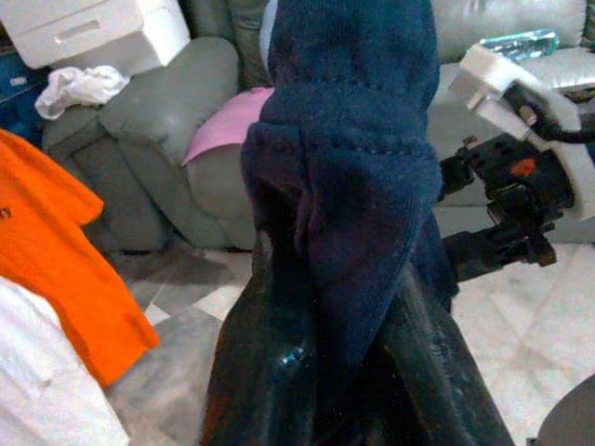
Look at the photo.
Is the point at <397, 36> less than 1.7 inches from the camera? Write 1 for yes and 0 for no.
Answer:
0
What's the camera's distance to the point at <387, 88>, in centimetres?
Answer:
Around 7 centimetres
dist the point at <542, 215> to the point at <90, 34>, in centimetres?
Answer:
Around 110 centimetres
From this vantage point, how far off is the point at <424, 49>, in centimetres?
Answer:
Around 7 centimetres
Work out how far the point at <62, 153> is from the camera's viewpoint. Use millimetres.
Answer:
Around 983 millimetres
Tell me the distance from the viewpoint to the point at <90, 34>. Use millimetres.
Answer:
Around 938 millimetres
